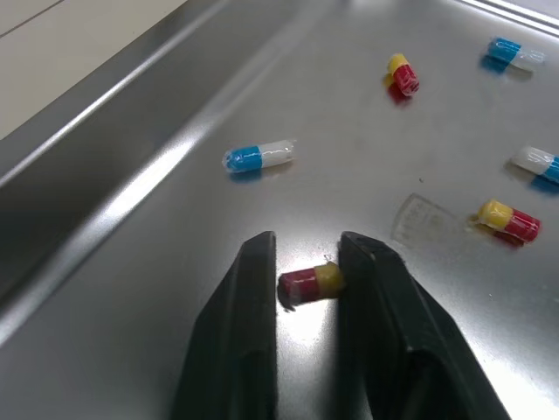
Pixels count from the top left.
Prompt: Find the depth of the red-and-yellow capsule located at (x=505, y=219). [centimetres] Number only.
Response: 10.4

Prompt: Actual length of the blue-white capsule located at (x=251, y=157), please. [centimetres] Number only.
Response: 2.4

Prompt: Any idea how far the red-and-yellow capsule located at (x=505, y=219) is from the blue-white capsule located at (x=251, y=157) in centimetres? Number only.
Response: 8.1

